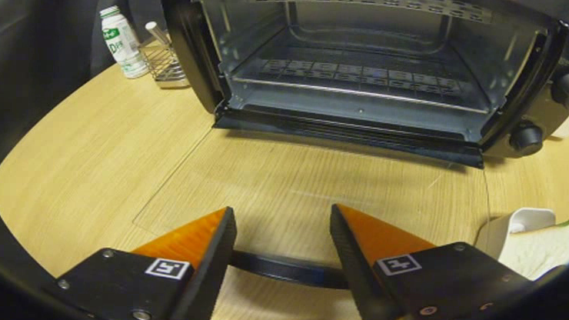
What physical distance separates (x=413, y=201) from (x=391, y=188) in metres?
0.023

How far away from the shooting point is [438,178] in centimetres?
19.2

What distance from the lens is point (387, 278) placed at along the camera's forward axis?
0.074 m

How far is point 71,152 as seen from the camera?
0.302 m

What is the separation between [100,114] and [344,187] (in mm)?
419

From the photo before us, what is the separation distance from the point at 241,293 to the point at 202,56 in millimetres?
229

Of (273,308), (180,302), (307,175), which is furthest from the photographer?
(307,175)

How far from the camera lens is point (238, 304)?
0.535ft

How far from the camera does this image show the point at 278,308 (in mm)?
157

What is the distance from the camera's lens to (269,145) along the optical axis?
244 millimetres

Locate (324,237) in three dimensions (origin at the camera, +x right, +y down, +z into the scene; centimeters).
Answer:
(3.1, 6.9, 18.4)

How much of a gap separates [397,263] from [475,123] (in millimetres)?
174

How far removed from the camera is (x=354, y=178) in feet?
0.683

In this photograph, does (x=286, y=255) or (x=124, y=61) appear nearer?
(x=286, y=255)

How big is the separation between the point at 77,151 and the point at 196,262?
0.363 meters

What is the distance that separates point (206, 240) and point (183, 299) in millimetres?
48

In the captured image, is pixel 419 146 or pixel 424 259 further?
pixel 419 146

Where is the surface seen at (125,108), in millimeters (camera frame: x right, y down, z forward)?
(-259, -86, 343)

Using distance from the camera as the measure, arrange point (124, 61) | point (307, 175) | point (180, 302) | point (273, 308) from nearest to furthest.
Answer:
1. point (180, 302)
2. point (273, 308)
3. point (307, 175)
4. point (124, 61)

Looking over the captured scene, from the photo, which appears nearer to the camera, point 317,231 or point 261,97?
point 317,231

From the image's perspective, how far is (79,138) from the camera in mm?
322

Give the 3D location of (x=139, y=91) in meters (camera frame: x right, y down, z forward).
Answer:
(-0.249, -0.125, 0.365)

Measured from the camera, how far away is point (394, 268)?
7.8cm
